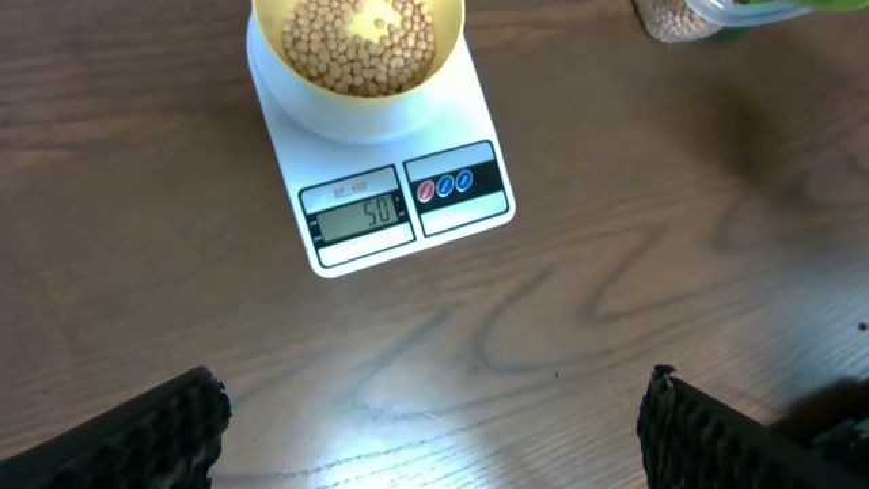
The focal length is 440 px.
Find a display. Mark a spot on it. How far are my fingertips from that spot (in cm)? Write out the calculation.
Where the fingertips would meet: at (433, 401), depth ≈ 9.5 cm
Display: at (363, 216), depth ≈ 30.1 cm
Forward = object depth - fingertip depth = 30.1 - 9.5 = 20.6 cm
Right of the fingertips ≈ -5.0 cm
Down from the fingertips ≈ -5.3 cm
Distance = sqrt(forward^2 + right^2 + down^2) = sqrt(20.6^2 + (-5.0)^2 + (-5.3)^2) = 21.9 cm
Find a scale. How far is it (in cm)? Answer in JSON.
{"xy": [394, 196], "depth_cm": 30.6}
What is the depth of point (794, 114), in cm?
40.8
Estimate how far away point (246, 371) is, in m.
0.29
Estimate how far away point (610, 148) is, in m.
0.37
